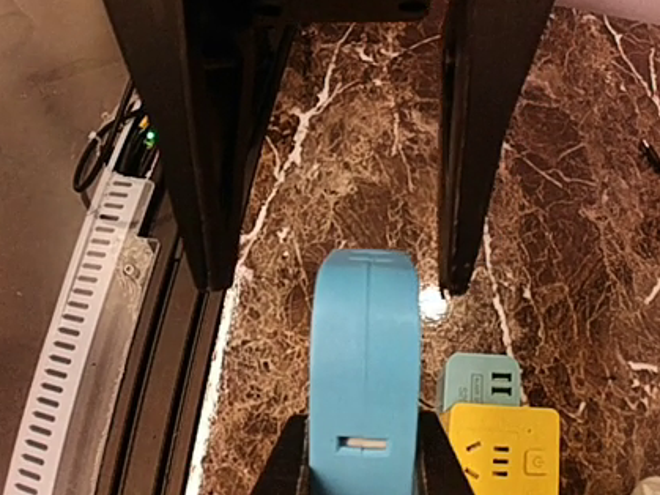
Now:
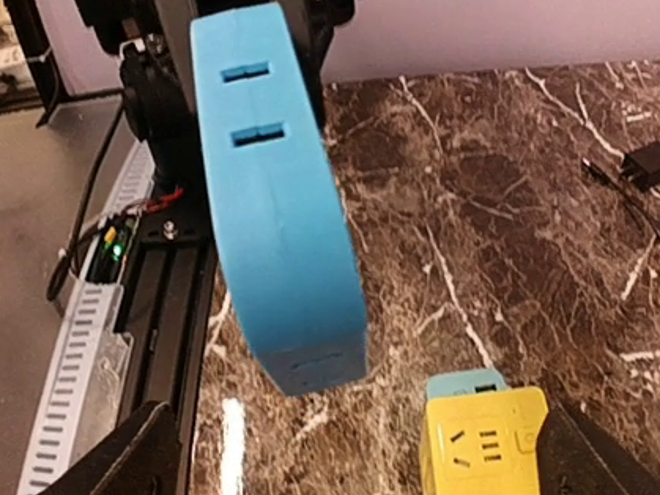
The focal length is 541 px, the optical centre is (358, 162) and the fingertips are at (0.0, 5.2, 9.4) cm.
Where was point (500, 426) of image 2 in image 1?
[513, 443]
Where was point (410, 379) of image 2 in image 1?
[430, 341]
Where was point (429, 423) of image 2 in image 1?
[450, 428]
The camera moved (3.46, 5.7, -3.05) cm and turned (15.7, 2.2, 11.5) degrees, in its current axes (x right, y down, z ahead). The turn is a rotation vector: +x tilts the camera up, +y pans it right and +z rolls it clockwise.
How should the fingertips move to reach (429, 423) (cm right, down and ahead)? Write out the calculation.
Match in image 1: (450, 428)
Lens distortion: significant, but it mostly cancels in the depth
Corrected for the turn = (450, 428) rotated by (-15.7, -2.2, -11.5) degrees = (522, 614)
Parallax in y = 614 − 423 = 191 px
Pixels from centre = 614 − 162 = 452 px
Depth = (focal length × move down − pixels from centre × move ahead) / parallax = (541 × 5.7 − 452 × (-3.05)) / 191 = (3083.7 − (-1378.6)) / 191 = 4462.3 / 191 = 23.4 cm
Right of the camera ≈ 3.4 cm
Down from the camera ≈ 12.3 cm
From the fingertips = (right, down, depth) − fingertips = (3.4, 12.3, 23.4) − (0.0, 5.2, 9.4) = (3.4, 7.1, 14.0) cm
Between the fingers? no
